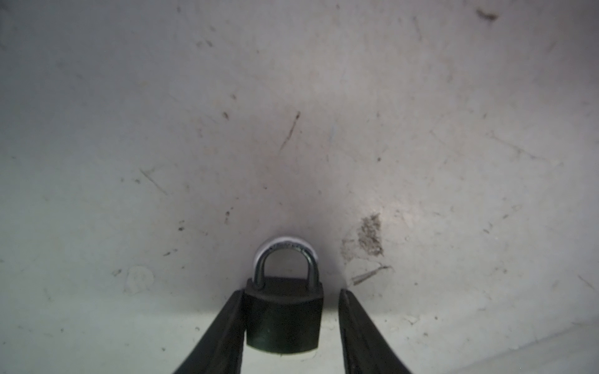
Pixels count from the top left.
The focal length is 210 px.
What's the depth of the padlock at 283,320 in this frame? 8.3 centimeters
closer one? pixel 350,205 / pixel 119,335 pixel 350,205
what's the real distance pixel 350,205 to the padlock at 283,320 5.0 centimeters
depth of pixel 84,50 6.7 centimeters
